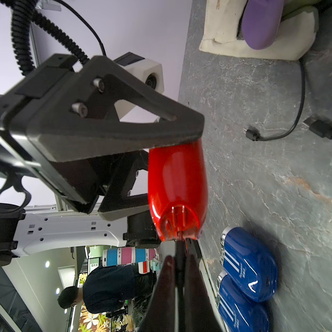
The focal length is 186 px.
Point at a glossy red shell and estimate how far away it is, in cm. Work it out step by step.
Position in the image: (177, 189)
Edges: (148, 192), (207, 188)
Size in the image = sqrt((207 - 148)^2 + (192 - 188)^2) = 59 px
Physical size: about 2.9 cm
Depth = focal length * physical size / size in the image = 186 * 2.9 / 59 = 9.1 cm
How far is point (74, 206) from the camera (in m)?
0.136
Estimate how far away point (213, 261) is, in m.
0.322
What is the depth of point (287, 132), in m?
0.171
